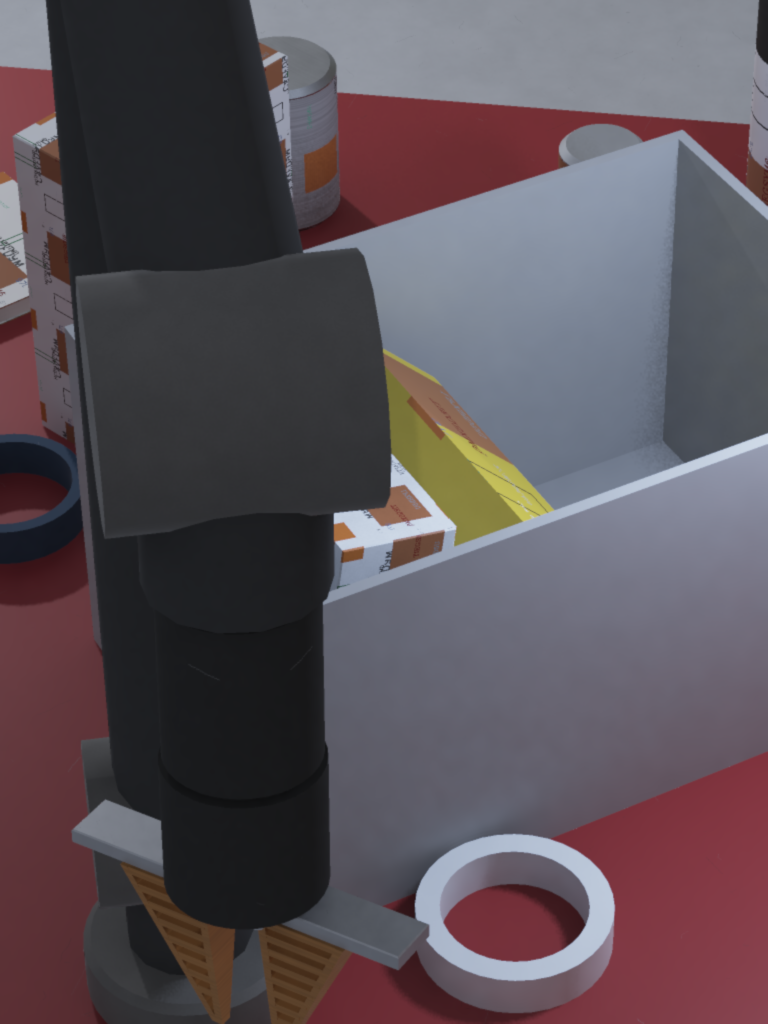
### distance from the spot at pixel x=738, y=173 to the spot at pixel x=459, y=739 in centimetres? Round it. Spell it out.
Sixty-eight centimetres

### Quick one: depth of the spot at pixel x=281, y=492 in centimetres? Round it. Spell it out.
One hundred centimetres

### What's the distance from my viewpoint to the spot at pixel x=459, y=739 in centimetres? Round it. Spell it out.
One hundred sixty-four centimetres

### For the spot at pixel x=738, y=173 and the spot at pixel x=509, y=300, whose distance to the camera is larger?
The spot at pixel x=738, y=173

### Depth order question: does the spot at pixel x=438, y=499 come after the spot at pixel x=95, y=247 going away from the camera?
Yep

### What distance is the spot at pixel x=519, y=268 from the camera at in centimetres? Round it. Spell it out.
One hundred eighty-three centimetres

